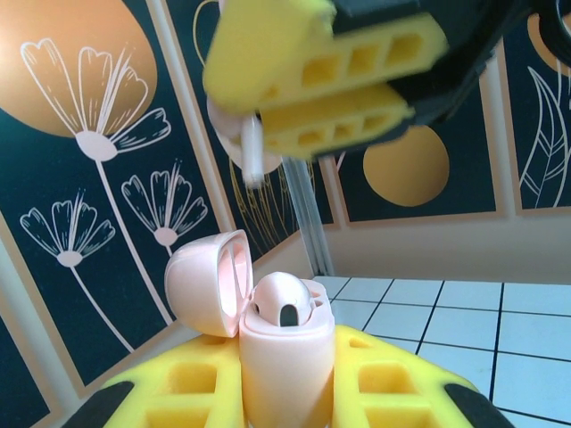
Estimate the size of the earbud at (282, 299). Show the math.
Real size: about 1.3 cm
Edge pixels: (256, 286), (310, 314)
Size in the image = sqrt((310 - 256)^2 + (314 - 286)^2) = 61 px
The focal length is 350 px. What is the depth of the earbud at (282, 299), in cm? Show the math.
Distance = focal length * real size / size in the image = 350 * 1.3 / 61 = 7.5 cm
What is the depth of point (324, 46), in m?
0.08
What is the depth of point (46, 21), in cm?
45.7
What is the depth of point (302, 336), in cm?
6.4
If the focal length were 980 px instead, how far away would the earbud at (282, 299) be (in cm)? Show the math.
Distance = focal length * real size / size in the image = 980 * 1.3 / 61 = 20.9 cm
